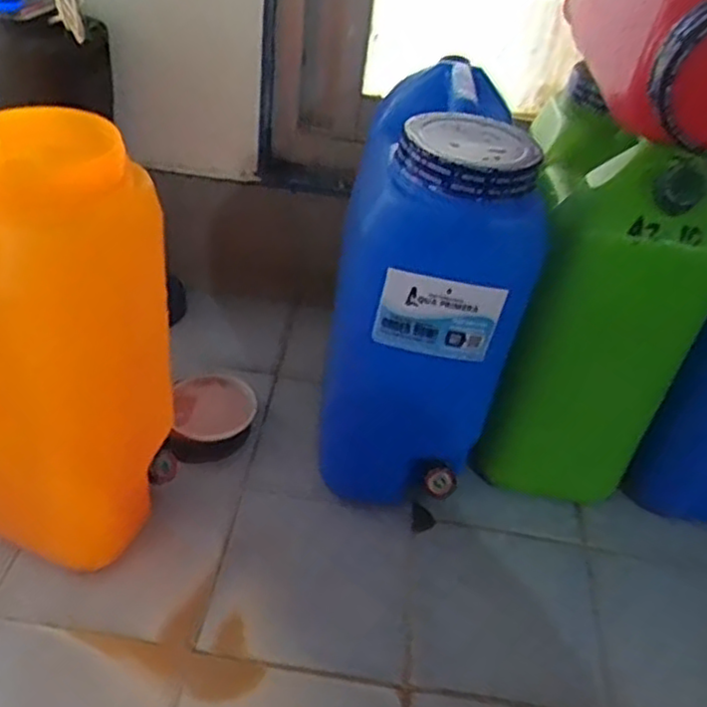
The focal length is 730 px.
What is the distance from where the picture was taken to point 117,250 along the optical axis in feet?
1.777

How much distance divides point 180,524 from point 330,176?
51.9 centimetres

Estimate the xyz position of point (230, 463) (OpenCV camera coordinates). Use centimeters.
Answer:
(-14.4, 12.9, 85.4)

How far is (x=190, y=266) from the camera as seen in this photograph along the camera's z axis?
109.6 centimetres

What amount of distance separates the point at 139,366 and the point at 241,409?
284 millimetres

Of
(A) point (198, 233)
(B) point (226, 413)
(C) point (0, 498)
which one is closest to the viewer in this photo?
(C) point (0, 498)

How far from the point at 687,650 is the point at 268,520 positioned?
0.451 meters

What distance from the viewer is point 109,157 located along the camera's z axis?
52.0 centimetres

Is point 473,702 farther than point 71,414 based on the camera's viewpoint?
Yes

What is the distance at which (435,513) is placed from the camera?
32.51 inches

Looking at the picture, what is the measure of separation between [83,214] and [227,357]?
547mm

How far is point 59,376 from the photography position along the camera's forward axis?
1.784 ft

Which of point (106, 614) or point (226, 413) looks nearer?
point (106, 614)

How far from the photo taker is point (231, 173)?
100.3 cm

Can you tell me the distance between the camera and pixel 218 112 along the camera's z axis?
0.949m

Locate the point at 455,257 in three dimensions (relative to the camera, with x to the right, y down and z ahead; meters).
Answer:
(0.086, -0.081, 0.615)

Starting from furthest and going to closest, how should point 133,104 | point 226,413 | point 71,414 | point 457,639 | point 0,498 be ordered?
point 133,104, point 226,413, point 457,639, point 0,498, point 71,414

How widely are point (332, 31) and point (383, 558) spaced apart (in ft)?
2.146

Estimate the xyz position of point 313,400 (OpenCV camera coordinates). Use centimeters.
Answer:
(-5.1, 5.9, 91.7)

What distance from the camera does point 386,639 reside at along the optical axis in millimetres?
705

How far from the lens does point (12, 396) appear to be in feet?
1.805

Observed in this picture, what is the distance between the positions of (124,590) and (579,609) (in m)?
0.461

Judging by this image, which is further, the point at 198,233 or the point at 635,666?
the point at 198,233
